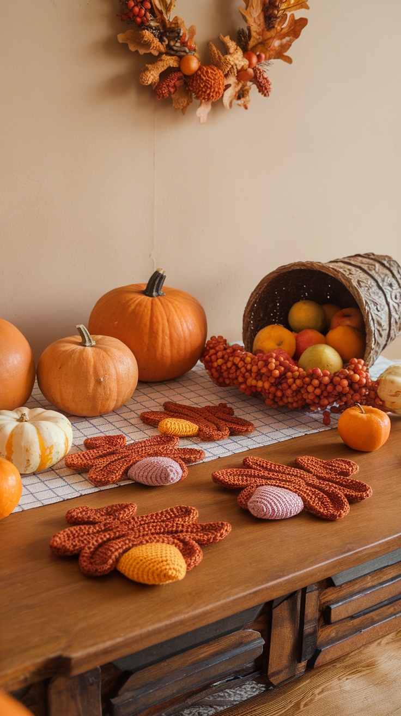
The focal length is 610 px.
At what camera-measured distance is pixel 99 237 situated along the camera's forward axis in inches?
50.8

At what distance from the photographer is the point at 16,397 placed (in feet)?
3.34

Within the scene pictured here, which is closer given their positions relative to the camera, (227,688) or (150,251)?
(227,688)

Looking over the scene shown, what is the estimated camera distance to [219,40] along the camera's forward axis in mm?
1287

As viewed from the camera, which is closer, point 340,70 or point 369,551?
point 369,551

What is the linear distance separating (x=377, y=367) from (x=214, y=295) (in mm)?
426

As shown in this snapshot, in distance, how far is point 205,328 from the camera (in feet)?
4.21

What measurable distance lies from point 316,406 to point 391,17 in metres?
1.10

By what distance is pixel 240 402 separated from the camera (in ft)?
3.91

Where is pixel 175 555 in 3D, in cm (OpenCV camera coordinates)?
(-3, 21, 66)

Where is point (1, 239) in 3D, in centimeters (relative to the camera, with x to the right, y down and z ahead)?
(-38, -23, 117)

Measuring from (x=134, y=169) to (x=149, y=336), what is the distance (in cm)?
37

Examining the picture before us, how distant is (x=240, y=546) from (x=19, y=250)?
2.49ft

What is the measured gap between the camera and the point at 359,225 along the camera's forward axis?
1.70 meters

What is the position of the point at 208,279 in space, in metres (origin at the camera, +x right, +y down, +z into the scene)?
(0.02, -0.19, 1.48)

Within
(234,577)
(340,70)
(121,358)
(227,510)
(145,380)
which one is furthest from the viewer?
(340,70)

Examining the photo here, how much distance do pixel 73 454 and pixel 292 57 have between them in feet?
3.49

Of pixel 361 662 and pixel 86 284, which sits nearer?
pixel 361 662

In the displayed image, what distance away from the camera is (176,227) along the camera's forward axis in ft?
4.54

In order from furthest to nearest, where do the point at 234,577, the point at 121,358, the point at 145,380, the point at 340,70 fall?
1. the point at 340,70
2. the point at 145,380
3. the point at 121,358
4. the point at 234,577

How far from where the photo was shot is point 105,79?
1.20 meters

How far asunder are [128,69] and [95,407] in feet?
2.24

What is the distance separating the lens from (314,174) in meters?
1.56
